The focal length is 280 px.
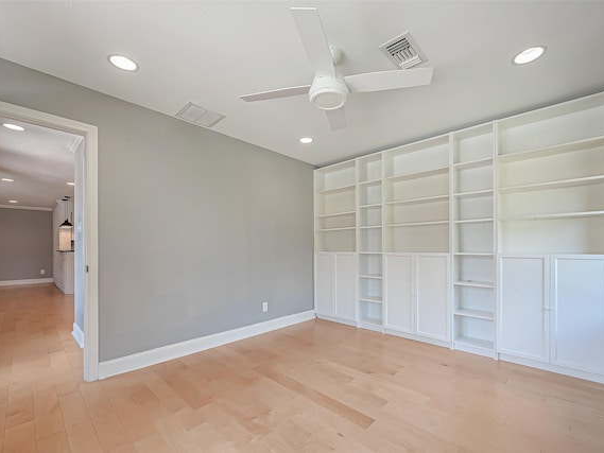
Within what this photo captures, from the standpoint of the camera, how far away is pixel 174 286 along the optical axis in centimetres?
294

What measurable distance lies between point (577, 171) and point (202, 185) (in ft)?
12.6

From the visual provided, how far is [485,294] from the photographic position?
10.4 ft

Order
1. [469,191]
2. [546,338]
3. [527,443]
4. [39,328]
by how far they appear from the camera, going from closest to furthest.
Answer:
[527,443] < [546,338] < [469,191] < [39,328]

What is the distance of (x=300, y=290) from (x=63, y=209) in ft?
25.3

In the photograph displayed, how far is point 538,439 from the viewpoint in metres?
1.68

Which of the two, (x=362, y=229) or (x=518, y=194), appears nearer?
(x=518, y=194)

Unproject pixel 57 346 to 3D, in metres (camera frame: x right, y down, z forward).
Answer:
(-2.87, 1.41, 3.26)

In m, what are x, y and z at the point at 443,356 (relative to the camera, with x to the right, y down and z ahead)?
(1.50, 1.38, 2.93)

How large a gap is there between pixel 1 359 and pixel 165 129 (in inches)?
114

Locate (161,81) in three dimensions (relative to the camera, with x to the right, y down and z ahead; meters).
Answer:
(-1.16, -1.20, 2.30)

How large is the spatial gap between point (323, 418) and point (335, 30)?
255cm

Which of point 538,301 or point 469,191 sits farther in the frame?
point 469,191

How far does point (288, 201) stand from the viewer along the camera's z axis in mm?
4250

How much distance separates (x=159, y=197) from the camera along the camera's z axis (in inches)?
113

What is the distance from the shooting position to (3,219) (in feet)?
28.4

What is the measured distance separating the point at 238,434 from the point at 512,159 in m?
3.51

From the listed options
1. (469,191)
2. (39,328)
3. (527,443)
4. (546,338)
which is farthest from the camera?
(39,328)

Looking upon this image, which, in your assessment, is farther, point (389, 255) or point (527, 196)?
point (389, 255)

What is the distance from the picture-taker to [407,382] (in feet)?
7.84

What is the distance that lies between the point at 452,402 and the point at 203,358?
233 cm

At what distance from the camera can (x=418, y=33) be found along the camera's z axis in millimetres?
1749

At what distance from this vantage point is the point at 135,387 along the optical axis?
2.31 meters
